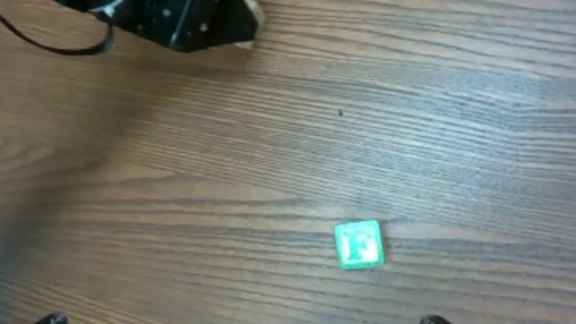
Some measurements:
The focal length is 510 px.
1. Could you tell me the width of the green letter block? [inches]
I'd say 1.2 inches.
